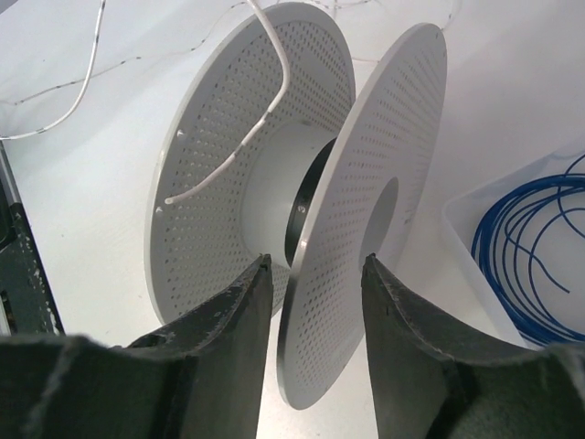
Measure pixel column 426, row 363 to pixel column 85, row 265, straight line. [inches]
15.6 inches or so.
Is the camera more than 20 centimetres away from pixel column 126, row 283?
yep
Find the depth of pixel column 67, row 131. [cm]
Around 45.8 centimetres.
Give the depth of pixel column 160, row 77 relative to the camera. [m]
The camera is 0.436 metres from pixel column 160, row 77.
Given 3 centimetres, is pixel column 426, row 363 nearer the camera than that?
nope
